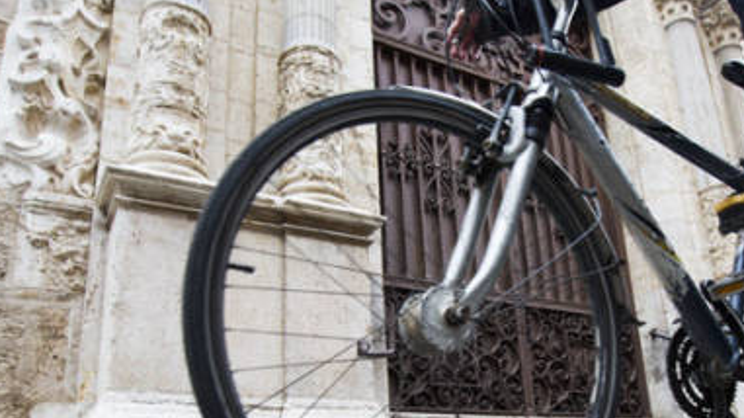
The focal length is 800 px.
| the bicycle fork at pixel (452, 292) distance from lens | 109.8 cm |
